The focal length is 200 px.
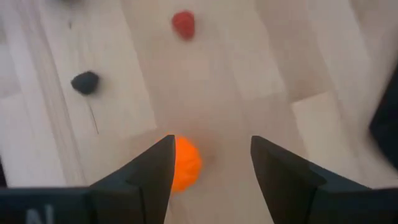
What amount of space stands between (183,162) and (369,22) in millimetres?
235

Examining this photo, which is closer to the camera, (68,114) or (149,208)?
(149,208)

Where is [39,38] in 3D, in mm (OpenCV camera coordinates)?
(-184, -84, 233)

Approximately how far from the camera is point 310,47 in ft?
0.689

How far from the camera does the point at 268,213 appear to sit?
0.206 m

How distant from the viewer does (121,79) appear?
22.3cm

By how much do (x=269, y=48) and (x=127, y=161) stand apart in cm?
19.4

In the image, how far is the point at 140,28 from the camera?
22.4cm

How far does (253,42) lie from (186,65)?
0.075 meters

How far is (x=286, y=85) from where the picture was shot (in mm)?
210

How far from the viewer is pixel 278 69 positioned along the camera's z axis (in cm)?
21.2

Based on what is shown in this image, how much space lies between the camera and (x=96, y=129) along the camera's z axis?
22.4cm

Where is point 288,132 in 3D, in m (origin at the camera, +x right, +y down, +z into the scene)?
(0.094, 0.022, 0.208)

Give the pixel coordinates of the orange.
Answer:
[185,163]

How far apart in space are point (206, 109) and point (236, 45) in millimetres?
75

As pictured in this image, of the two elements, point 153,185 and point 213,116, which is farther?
point 213,116

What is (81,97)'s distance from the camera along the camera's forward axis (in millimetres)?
226

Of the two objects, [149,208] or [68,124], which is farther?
[68,124]
